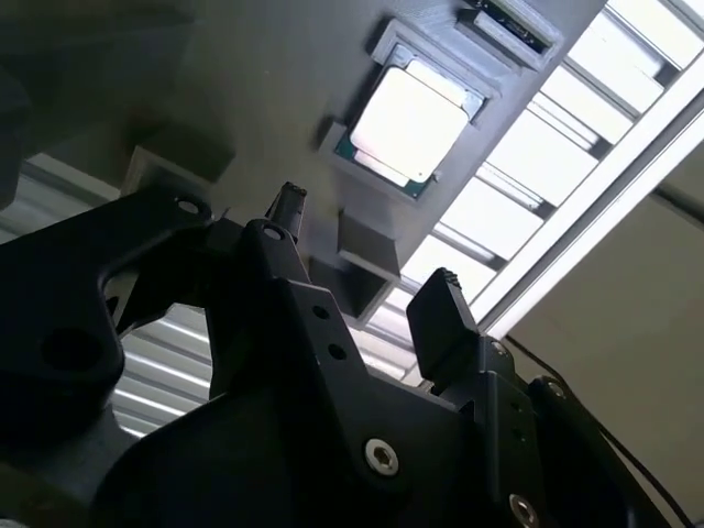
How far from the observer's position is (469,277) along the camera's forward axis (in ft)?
0.85

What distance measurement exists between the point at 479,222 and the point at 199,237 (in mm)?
175

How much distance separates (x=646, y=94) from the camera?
0.674 ft

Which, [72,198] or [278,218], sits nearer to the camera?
[278,218]

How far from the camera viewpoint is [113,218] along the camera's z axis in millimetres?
87

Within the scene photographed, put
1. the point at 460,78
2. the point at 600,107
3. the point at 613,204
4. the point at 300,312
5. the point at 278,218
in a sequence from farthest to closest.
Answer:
the point at 613,204 > the point at 600,107 > the point at 460,78 > the point at 278,218 > the point at 300,312

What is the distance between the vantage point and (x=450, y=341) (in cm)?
13.0

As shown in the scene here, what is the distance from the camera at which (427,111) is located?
0.614 feet

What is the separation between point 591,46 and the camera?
194 millimetres

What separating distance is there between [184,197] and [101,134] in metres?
0.13

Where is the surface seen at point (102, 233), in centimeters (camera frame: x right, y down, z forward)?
(-4.7, -0.6, 8.2)

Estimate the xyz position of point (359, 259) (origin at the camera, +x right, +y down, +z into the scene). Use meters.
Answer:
(0.004, -0.002, 0.200)

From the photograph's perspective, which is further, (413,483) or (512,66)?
(512,66)

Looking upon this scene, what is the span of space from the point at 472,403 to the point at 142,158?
151 millimetres

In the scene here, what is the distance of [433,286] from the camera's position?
0.492 feet

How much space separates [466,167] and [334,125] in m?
0.07

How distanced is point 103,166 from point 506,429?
0.22 m

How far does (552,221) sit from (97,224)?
226 mm

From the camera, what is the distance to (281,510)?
5.8 centimetres

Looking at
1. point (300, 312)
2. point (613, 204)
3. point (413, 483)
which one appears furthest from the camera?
point (613, 204)

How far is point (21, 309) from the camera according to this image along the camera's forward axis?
0.06 m

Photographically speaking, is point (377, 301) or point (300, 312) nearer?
point (300, 312)

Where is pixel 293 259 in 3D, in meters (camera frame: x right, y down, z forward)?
(-0.014, -0.001, 0.102)
